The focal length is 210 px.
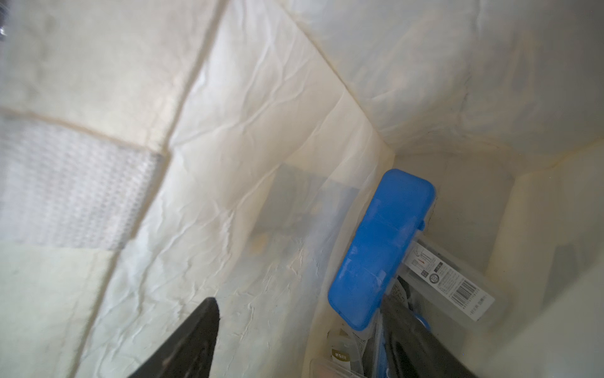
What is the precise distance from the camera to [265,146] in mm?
96

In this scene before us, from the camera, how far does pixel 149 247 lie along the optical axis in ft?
0.27

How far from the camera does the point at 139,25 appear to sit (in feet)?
0.16

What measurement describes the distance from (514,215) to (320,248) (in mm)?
179

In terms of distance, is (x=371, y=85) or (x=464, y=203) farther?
(x=464, y=203)

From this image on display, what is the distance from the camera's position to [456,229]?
0.23 metres

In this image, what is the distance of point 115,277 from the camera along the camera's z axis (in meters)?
0.08

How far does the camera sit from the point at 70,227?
63 mm

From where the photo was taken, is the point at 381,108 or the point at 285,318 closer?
the point at 381,108

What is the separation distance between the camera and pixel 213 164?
0.08 meters

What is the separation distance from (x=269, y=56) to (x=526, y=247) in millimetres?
238

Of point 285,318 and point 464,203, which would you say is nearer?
point 285,318

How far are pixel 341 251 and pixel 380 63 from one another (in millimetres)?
175

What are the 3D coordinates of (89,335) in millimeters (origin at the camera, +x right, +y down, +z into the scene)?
(-85, 55, 85)

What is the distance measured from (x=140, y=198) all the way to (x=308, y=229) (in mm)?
124

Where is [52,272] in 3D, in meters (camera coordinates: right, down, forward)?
(-0.078, 0.025, 0.067)

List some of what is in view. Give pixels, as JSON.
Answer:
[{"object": "clear case", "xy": [451, 281]}]

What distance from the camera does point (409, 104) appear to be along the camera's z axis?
0.447 ft
